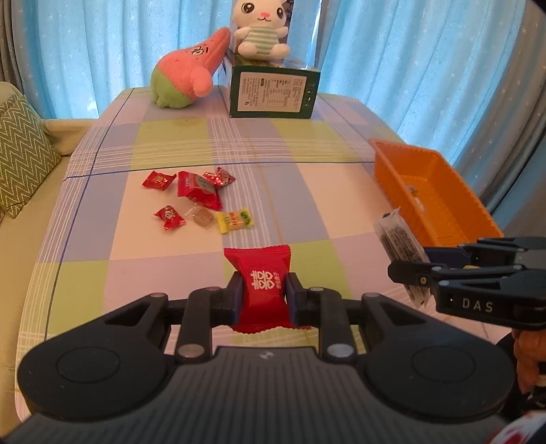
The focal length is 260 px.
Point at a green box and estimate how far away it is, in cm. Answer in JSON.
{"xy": [255, 88], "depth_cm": 51.0}
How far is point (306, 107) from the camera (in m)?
0.575
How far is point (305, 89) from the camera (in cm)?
54.1
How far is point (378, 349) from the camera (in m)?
0.057
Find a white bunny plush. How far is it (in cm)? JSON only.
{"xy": [260, 20], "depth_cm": 42.8}
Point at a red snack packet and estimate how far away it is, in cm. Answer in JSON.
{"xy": [194, 187], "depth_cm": 32.5}
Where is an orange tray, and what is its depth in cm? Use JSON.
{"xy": [442, 211], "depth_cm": 43.9}
